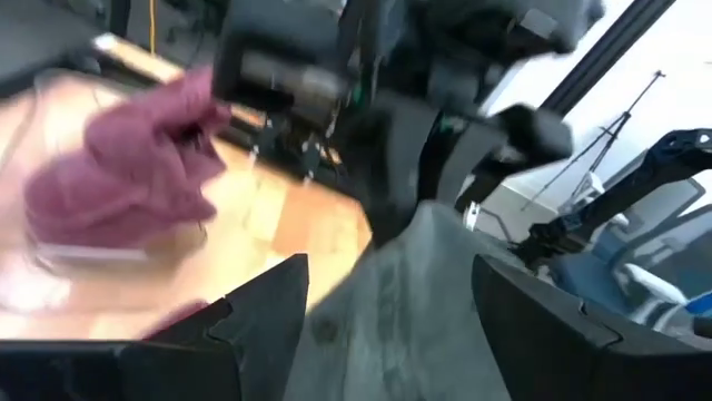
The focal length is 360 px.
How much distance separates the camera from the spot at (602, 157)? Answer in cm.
In this image, the depth of the spot at (602, 157) is roughly 327.2 cm.

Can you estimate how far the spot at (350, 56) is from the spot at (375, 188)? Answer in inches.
The spot at (350, 56) lies at a distance from the spot at (375, 188) of about 2.4 in.

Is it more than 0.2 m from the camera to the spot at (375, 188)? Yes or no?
No

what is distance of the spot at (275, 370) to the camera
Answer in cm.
From the lens, the spot at (275, 370) is about 7.5 cm away.

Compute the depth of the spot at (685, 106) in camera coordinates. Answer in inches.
Measured from the camera, the spot at (685, 106) is 112.8 in away.

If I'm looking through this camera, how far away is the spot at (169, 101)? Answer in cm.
In camera coordinates, the spot at (169, 101) has a depth of 34.0 cm.

